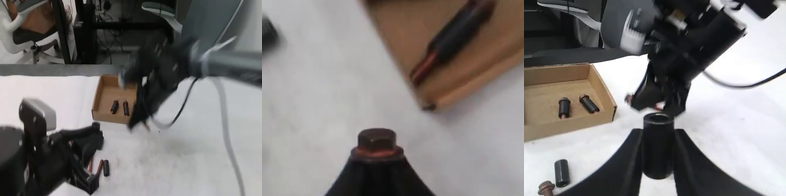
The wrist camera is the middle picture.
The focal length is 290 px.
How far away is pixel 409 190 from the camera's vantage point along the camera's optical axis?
0.285 ft

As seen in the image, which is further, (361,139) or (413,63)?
(413,63)

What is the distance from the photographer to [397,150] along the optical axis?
117 mm

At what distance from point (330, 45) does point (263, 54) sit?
48 mm

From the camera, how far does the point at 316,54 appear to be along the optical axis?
0.682 ft

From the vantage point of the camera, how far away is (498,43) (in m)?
0.219

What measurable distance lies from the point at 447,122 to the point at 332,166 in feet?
0.294

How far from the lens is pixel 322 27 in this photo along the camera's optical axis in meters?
0.208

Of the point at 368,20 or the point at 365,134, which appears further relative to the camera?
the point at 368,20

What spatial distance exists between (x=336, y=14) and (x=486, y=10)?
0.104 metres

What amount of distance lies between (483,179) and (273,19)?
19.2cm

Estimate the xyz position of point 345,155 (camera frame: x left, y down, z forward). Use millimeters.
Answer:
(35, 41, 209)

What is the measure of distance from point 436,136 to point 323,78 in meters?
0.093

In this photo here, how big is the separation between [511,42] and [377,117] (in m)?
0.112

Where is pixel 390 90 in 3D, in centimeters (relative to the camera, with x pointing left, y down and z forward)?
(0.2, -0.5, 21.3)

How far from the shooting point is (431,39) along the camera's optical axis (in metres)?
0.214

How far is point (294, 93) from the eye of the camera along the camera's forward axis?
8.13 inches

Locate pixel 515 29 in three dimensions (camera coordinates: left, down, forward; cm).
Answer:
(-9.0, -5.1, 22.0)

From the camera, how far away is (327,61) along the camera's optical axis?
209 mm

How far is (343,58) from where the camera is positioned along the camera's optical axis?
8.26 inches

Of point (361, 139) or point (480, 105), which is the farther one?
point (480, 105)
